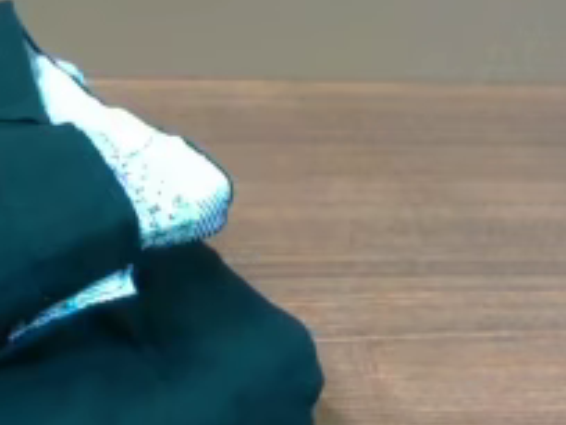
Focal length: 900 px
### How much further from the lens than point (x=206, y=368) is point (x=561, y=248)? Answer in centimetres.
18.1

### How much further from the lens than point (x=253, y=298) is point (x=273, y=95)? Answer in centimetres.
26.1

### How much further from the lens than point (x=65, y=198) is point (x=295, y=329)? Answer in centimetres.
5.0

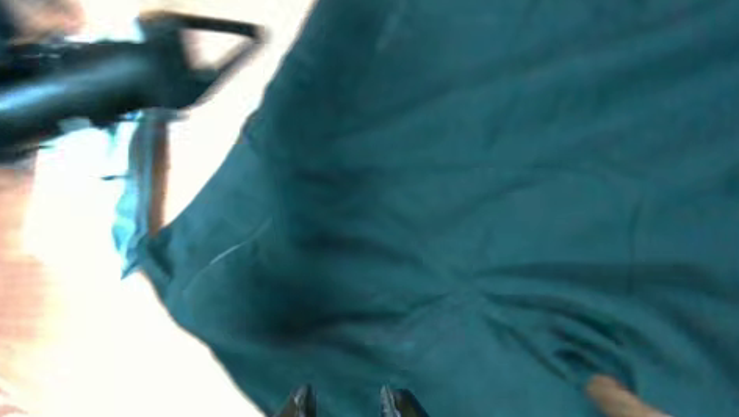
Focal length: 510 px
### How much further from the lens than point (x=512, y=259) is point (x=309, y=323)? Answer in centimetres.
8.2

